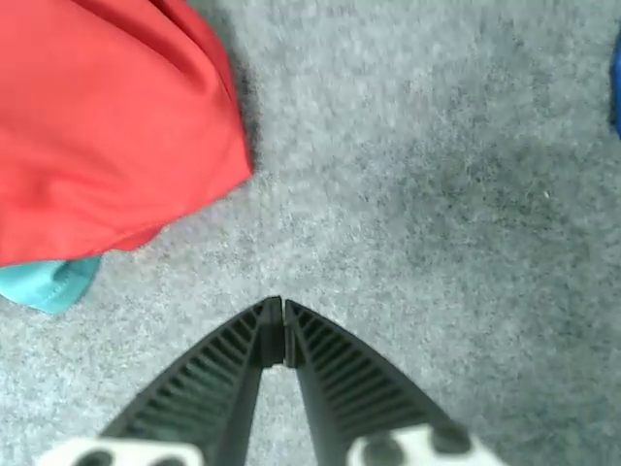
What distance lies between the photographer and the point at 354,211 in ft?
0.720

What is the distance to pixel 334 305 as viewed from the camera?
0.717ft

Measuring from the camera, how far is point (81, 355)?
0.788 ft

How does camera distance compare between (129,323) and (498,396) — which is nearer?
(498,396)

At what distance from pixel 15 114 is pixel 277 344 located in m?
0.137

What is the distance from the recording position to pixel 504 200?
8.27 inches

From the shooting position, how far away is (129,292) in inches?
9.30

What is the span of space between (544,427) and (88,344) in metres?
0.235

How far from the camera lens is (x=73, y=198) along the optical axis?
0.192 m

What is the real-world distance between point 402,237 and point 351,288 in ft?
0.117

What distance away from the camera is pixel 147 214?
0.205 meters

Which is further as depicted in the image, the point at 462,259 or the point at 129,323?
the point at 129,323

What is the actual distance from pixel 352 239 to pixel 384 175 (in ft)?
0.117

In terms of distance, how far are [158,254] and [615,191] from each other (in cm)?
22.6

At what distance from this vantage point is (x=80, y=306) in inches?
9.47

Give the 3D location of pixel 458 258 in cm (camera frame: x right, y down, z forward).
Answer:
(7.2, 1.2, 21.2)

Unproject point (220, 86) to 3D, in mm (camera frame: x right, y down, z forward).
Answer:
(-40, -66, 197)

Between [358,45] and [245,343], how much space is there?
171 mm

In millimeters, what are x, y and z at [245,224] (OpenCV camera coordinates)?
(-33, -5, 227)

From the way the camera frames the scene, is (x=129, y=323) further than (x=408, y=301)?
Yes

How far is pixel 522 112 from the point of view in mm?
209
